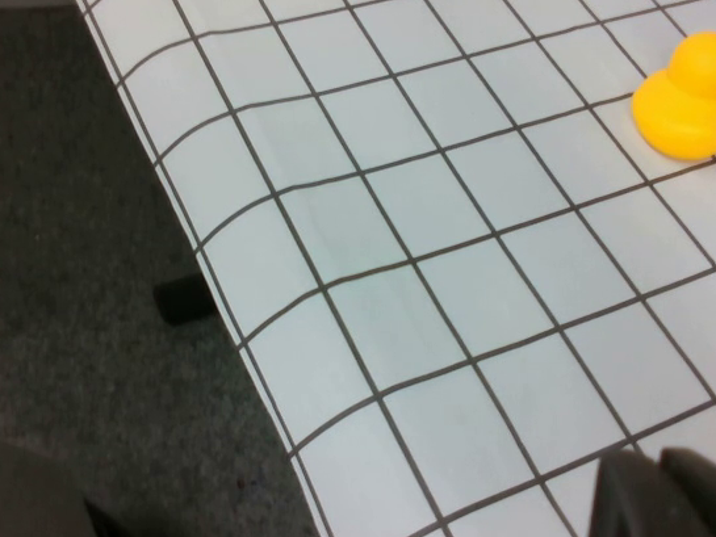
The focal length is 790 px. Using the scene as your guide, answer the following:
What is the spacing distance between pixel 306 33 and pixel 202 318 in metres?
0.697

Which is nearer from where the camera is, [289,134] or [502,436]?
[502,436]

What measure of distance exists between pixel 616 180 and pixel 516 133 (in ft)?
0.159

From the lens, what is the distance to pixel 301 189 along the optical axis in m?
0.329

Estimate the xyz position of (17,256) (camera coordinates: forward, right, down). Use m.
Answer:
(1.040, -0.449, -0.016)

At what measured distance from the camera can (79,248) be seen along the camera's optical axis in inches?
41.75

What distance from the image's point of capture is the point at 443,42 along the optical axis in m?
0.390

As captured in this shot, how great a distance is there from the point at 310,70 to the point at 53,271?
2.544ft

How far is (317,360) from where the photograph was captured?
0.288 m

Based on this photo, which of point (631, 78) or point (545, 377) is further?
point (631, 78)

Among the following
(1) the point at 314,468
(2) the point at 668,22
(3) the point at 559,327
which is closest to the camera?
(1) the point at 314,468

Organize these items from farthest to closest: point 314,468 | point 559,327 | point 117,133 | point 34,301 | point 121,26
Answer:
point 117,133 → point 34,301 → point 121,26 → point 559,327 → point 314,468

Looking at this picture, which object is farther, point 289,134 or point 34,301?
point 34,301

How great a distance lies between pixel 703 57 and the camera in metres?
0.336

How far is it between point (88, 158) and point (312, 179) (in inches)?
35.34

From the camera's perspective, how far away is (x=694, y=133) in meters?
0.353

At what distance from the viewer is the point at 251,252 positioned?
309mm

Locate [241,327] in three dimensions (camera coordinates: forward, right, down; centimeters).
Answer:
(29.2, -4.3, 2.2)

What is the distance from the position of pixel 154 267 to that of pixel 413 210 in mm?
789

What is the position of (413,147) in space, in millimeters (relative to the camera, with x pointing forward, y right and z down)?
(351, 24, -53)

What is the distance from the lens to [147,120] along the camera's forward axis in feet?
1.108

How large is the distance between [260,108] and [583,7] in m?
0.185

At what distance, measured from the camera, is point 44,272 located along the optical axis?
1033 millimetres
